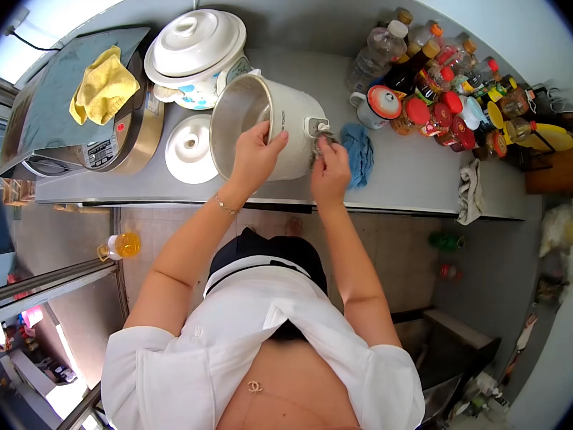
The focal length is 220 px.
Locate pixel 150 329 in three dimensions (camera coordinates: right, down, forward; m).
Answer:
(-0.144, 0.120, 0.178)

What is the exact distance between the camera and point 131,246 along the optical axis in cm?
122.2

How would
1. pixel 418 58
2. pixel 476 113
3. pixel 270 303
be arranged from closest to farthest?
pixel 270 303 → pixel 418 58 → pixel 476 113

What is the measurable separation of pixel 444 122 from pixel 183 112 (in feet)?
2.332

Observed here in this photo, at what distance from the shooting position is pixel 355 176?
0.518 meters

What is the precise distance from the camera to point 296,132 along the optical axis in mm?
334

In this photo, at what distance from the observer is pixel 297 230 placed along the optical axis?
1319 millimetres

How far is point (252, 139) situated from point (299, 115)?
10.1 centimetres

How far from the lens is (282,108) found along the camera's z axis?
305mm

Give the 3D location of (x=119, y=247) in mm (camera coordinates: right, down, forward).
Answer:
(-1120, 209, 1160)

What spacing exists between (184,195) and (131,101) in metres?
0.295

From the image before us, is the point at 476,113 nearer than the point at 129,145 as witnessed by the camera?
No

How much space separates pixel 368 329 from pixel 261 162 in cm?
28.2

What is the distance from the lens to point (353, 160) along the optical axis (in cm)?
50.3

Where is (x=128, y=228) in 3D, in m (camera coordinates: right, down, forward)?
(-1.122, 0.086, 1.276)

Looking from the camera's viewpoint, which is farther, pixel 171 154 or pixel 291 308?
pixel 171 154

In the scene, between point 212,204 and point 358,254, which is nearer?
point 212,204

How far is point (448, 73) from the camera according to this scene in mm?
341

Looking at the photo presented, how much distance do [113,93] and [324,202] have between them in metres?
0.464

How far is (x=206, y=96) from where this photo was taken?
1.424ft

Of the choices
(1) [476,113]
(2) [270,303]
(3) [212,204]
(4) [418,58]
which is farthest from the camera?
(1) [476,113]

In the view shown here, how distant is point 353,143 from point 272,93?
0.907 feet

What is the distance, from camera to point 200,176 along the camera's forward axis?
0.521 metres
